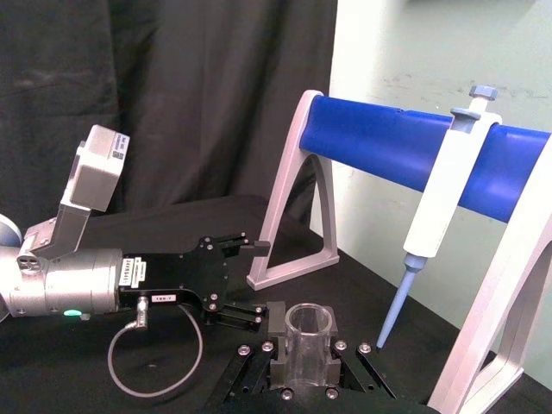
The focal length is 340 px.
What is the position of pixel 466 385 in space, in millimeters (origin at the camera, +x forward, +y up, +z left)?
(266, -141, -151)

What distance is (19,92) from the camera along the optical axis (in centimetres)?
56.5

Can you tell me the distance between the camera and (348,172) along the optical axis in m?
0.985

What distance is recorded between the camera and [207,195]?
2.637 ft

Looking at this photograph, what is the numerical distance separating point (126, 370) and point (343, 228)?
79.1 centimetres

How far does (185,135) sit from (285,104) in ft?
0.817

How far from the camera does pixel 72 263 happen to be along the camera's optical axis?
285 millimetres

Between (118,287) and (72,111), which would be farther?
(72,111)

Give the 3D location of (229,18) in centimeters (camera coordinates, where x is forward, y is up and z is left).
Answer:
(67.7, 38.0, 9.1)

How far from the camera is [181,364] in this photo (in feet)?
1.212

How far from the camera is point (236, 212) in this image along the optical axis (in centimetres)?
74.1

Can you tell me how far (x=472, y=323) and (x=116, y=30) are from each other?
698 millimetres

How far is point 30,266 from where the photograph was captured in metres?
0.259

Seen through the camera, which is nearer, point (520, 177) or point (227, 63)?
point (520, 177)

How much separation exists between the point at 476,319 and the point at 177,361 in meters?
0.298

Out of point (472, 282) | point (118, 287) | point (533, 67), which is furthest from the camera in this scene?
point (472, 282)

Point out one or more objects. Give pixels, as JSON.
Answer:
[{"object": "long clear glass test tube", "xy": [309, 328]}]

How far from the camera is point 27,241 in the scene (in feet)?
0.835
